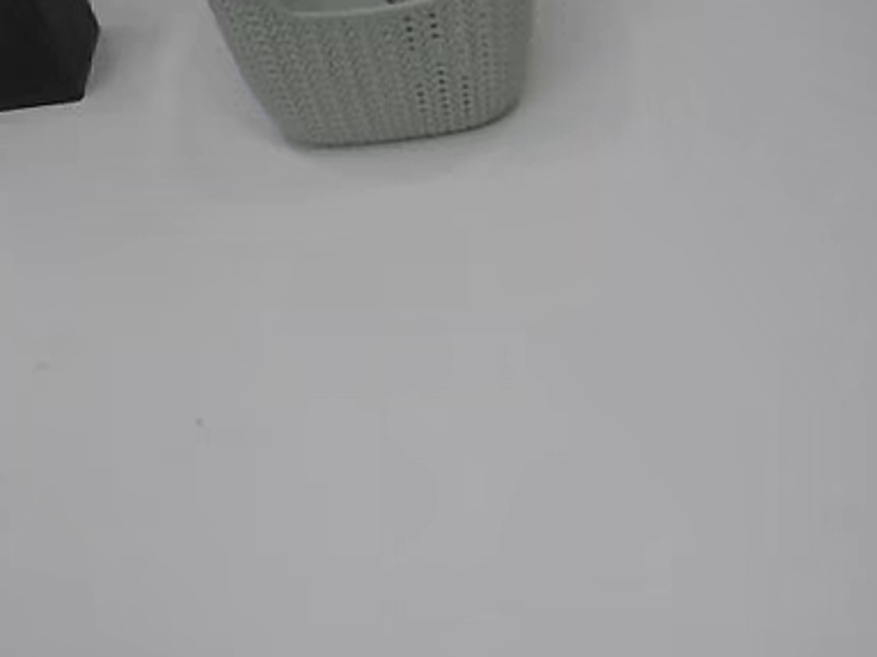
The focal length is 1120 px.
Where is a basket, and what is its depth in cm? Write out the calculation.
Position in the image: (346, 67)
Edge pixels: (236, 58), (525, 58)
Apparent span = 525 - 236 = 289 px
Actual span ≈ 13.1 cm
Distance from the camera = focal length · actual span / apparent span = 1120 · 13.1 / 289 = 50.8 cm
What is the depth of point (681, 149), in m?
0.526
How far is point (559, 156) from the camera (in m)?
0.533
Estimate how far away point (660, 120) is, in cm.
54.1
